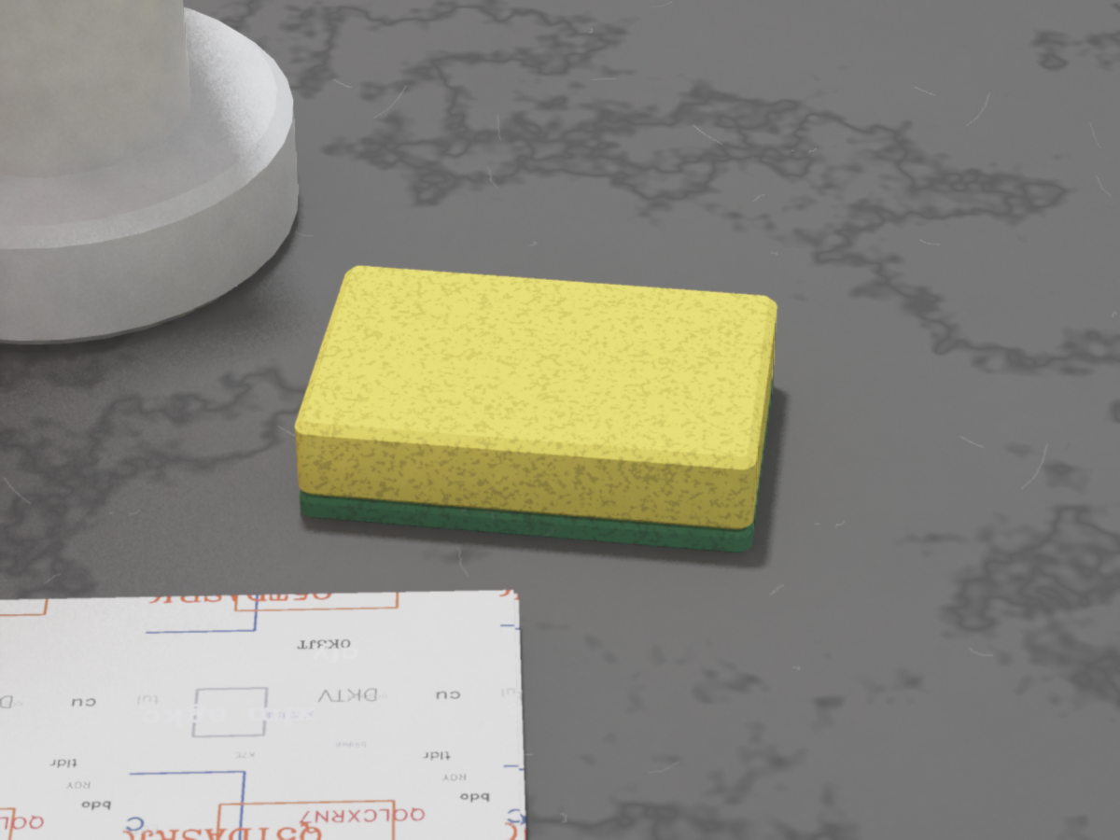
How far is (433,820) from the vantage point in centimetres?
63.7

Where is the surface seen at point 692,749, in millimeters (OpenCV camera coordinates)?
(28, 69, 668)

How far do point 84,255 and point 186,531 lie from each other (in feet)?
0.272

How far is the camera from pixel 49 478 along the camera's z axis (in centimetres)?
74.4

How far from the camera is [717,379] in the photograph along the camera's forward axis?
0.730 m

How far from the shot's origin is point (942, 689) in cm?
68.4

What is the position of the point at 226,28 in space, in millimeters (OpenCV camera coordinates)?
(-89, -104, 844)

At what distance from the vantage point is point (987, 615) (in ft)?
2.309

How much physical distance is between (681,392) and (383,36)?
0.226 meters

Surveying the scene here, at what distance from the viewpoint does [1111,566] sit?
0.718 meters

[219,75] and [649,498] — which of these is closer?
[649,498]

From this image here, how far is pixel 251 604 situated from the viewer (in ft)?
2.269

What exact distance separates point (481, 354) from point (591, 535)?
0.051m

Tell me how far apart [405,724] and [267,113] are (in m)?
0.209

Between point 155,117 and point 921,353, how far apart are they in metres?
0.199

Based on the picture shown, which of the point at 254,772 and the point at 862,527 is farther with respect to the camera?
the point at 862,527

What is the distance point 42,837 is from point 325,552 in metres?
0.114

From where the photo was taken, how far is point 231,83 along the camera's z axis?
0.821m

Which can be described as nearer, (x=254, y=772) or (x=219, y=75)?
(x=254, y=772)

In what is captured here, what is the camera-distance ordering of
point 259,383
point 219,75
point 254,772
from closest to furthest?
1. point 254,772
2. point 259,383
3. point 219,75

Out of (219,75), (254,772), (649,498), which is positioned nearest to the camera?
(254,772)

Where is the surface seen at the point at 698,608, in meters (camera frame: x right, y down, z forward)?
(0.031, 0.042, 0.706)

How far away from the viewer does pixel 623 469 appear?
0.710m
